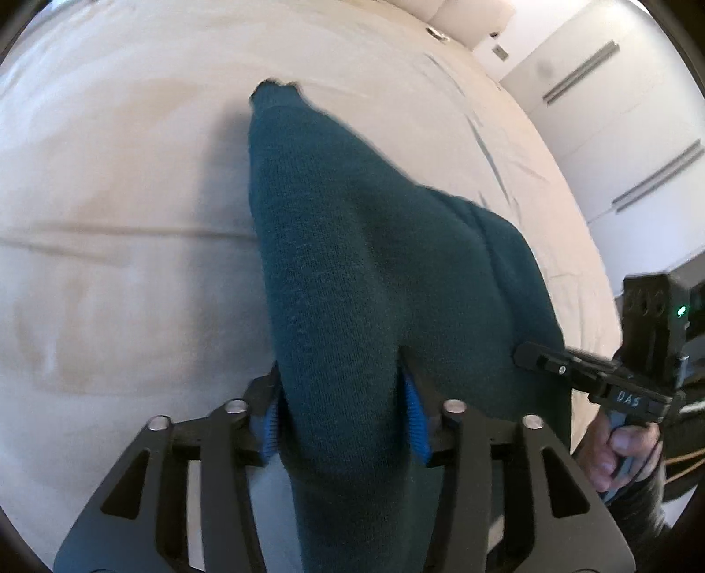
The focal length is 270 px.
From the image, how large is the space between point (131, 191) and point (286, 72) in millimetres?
190

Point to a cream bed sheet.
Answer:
(110, 198)

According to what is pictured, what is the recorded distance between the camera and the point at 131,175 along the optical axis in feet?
0.371

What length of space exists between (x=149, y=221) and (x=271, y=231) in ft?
0.255

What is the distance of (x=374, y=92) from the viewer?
254mm

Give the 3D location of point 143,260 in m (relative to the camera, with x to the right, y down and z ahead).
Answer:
(-0.102, -0.011, 0.107)

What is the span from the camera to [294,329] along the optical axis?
0.090 m

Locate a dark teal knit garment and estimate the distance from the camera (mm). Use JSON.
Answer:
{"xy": [352, 264], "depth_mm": 101}

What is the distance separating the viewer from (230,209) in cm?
13.9

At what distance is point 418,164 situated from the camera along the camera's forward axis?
0.240 meters

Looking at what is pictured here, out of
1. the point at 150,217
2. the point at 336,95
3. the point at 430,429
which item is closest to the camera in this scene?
the point at 430,429

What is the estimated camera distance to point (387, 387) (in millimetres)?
91

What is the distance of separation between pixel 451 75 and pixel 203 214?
0.589m

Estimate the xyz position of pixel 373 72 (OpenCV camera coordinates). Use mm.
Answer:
(35, -278, 277)

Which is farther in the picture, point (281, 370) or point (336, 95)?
point (336, 95)

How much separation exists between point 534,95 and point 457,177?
8.319ft

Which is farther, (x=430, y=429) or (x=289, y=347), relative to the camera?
(x=289, y=347)

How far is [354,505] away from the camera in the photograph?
7.7 centimetres

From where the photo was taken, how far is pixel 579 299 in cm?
36.3
